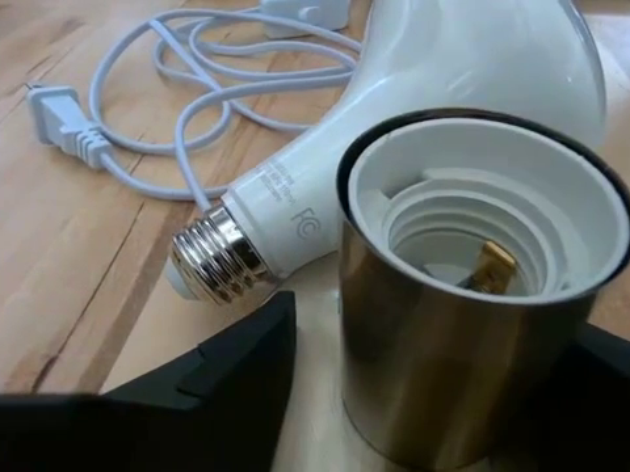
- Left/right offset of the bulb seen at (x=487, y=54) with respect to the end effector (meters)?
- Should be 0.023 m to the right.
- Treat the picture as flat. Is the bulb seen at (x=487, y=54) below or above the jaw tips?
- In the picture, the bulb seen at (x=487, y=54) is above the jaw tips.
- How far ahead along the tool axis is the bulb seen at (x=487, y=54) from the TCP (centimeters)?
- Approximately 2.7 cm.
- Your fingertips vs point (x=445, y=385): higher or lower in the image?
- In the image, the fingertips appear higher than point (x=445, y=385).
